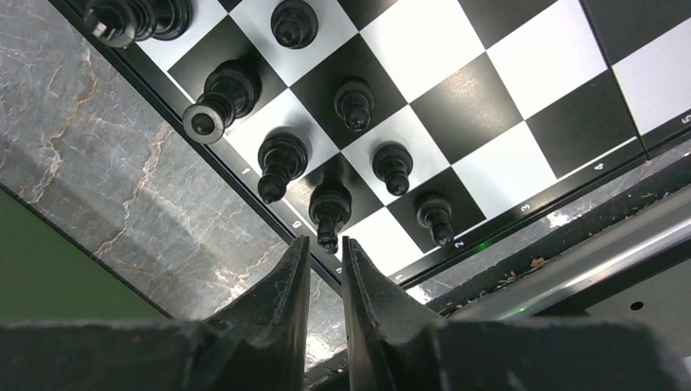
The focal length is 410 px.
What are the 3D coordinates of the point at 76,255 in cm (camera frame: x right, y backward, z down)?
(-13.5, -19.9, 3.0)

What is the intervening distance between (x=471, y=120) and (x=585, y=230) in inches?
4.52

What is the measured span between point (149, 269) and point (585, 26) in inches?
8.68

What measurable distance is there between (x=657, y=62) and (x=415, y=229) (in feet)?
0.347

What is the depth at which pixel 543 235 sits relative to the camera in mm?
202

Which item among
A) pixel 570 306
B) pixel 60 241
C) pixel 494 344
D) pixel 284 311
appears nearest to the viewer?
pixel 494 344

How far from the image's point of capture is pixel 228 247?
20.5 cm

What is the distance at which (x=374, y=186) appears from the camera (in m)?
0.169

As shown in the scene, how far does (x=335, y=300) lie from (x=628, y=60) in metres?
0.167

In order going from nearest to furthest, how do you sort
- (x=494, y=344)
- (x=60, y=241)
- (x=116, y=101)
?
1. (x=494, y=344)
2. (x=116, y=101)
3. (x=60, y=241)

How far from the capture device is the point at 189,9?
13.3cm

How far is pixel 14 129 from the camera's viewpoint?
0.173m

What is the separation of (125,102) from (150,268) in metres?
0.089

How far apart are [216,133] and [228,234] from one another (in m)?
0.093

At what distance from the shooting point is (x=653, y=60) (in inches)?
5.75

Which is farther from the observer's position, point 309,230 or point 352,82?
point 309,230

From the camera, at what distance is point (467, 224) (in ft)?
0.588

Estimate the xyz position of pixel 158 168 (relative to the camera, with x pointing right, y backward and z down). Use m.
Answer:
(-0.085, -0.183, -0.012)

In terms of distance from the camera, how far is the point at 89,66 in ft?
0.528

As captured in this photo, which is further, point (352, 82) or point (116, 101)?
point (116, 101)

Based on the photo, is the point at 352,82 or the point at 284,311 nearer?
the point at 284,311

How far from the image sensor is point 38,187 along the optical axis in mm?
187

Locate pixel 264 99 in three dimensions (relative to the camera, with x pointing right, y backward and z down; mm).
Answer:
(-30, -151, -36)
